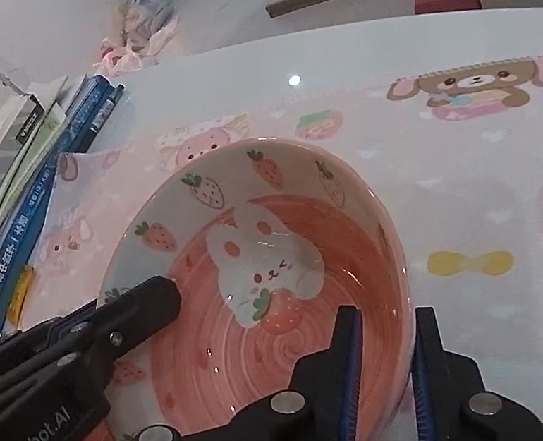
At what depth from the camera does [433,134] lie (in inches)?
7.96

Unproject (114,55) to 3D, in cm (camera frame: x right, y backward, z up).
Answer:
(-91.4, -217.9, 87.7)

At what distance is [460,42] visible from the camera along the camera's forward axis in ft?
0.725

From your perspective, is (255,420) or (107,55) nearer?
(255,420)

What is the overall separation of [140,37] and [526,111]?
8.661ft

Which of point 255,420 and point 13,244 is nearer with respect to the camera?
point 255,420

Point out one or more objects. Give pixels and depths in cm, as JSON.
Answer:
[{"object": "bowl", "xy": [271, 296], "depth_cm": 17.7}]

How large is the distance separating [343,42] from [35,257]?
0.342 m

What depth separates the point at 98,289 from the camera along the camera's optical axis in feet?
0.978

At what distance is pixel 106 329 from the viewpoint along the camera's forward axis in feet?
0.461

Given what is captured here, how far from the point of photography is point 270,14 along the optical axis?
5.892 feet

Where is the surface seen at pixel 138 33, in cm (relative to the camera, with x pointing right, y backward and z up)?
(-86.8, -239.9, 110.1)

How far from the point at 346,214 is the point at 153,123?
265 millimetres

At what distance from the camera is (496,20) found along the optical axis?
0.214 m

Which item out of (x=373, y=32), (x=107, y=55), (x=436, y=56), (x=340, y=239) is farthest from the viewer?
(x=107, y=55)

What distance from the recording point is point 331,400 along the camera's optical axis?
3.28 inches

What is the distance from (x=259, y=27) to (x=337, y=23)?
44.8 cm

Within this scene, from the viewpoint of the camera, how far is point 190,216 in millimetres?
173
